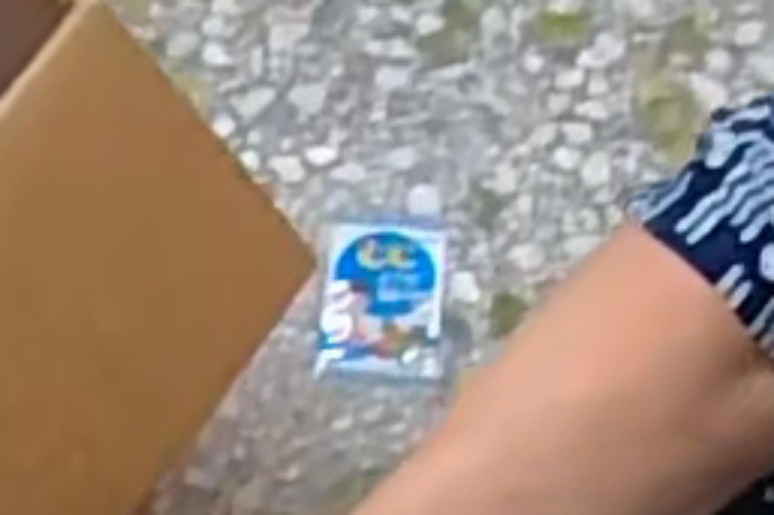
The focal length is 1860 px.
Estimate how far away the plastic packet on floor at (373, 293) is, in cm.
104.6
